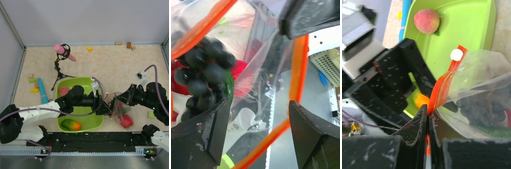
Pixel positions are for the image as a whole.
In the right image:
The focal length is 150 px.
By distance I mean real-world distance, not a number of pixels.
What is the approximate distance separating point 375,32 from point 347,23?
696 mm

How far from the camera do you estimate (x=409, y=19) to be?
47.5 centimetres

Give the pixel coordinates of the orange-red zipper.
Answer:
(441, 86)

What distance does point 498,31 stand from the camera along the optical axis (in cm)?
34.4

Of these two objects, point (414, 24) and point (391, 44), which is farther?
point (391, 44)

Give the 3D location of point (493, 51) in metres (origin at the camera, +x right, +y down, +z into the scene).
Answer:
(0.158, -0.078, 0.349)

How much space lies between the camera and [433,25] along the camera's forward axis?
1.464ft

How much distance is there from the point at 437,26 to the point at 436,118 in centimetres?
40.7

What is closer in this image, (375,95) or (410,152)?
(410,152)

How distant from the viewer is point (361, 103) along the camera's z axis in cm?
17.3

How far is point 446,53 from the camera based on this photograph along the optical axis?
0.452m

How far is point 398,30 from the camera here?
671 millimetres

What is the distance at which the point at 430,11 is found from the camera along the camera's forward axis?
0.447 meters

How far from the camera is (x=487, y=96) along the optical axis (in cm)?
29.1

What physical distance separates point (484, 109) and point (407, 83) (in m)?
0.158

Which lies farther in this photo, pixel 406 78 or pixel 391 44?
pixel 391 44

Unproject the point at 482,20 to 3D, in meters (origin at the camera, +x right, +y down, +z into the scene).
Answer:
(0.140, -0.157, 0.370)

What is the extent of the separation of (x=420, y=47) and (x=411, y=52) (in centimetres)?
32.0
